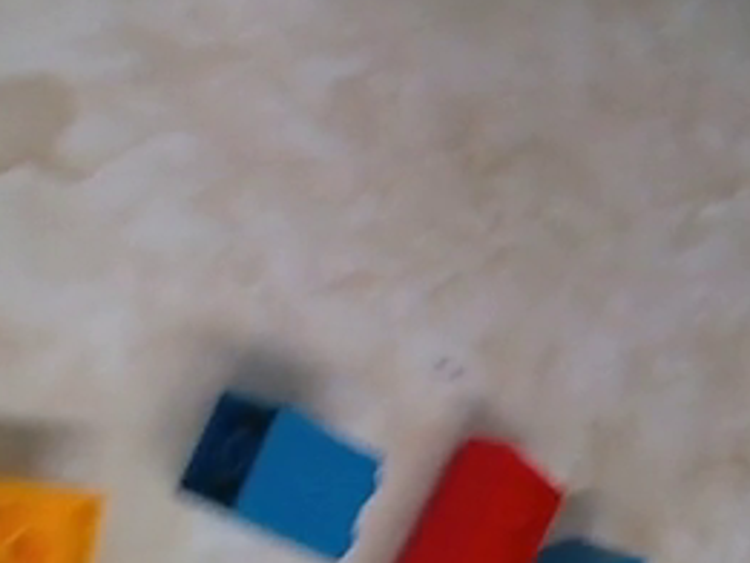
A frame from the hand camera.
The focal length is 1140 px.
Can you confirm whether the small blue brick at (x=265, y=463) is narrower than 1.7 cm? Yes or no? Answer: No
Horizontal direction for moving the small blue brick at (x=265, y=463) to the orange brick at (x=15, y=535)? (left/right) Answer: Left
